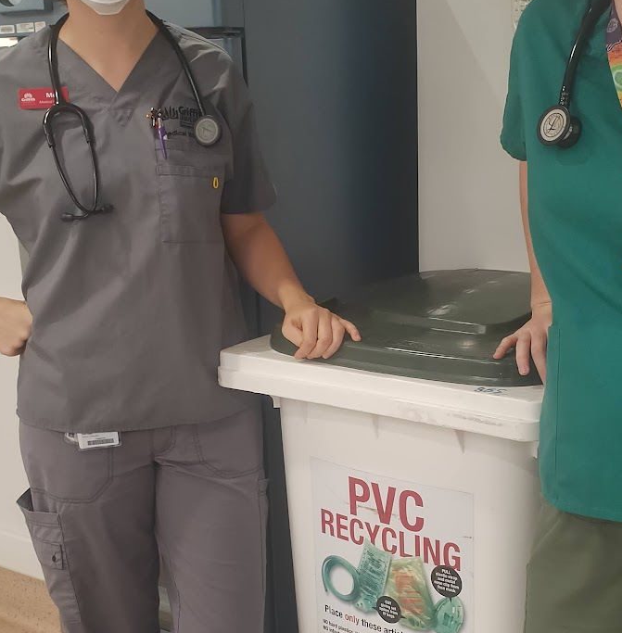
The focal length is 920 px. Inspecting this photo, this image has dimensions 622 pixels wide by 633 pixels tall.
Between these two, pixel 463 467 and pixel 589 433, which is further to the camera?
pixel 463 467

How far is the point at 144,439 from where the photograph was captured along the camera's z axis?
4.24ft

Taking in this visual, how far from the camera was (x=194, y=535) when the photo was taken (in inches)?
53.5

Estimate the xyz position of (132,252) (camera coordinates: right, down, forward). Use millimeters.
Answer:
(-234, -85, 1227)

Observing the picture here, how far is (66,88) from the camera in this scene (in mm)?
1217

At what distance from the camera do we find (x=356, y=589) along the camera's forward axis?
4.39ft

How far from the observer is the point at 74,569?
1.33 metres

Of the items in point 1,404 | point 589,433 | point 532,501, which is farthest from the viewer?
point 1,404

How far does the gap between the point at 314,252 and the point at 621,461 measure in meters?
0.85

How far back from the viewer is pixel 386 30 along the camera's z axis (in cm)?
172

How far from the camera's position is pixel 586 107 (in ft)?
3.07

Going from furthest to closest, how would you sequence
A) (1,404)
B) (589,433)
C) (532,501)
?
1. (1,404)
2. (532,501)
3. (589,433)

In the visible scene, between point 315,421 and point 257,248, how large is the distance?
27cm

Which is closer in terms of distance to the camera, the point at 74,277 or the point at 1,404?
the point at 74,277

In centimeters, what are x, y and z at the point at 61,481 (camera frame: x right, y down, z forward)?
(-33, 22, 129)

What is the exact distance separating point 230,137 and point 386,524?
0.58 meters

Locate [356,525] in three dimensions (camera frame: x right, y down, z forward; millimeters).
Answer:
(65, 291, 1319)

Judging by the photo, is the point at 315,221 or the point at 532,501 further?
the point at 315,221

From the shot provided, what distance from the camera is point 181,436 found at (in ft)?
4.29

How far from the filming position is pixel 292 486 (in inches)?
54.8

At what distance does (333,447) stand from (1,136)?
0.61 meters

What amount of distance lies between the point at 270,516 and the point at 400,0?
39.7 inches

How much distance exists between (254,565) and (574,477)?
597 mm
